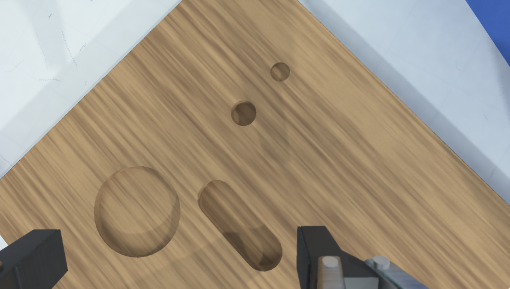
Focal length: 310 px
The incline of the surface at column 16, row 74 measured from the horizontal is 0°.
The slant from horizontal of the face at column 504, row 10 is 90°.
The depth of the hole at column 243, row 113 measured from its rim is 0.8 cm.
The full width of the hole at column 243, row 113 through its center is 1.2 cm.
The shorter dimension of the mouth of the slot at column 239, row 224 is 1.8 cm.
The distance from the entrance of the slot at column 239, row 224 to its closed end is 0.9 cm.
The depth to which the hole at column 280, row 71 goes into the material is 0.4 cm.
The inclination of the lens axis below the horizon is 83°.
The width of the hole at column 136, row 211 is 4.4 cm.
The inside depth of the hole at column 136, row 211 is 0.5 cm.
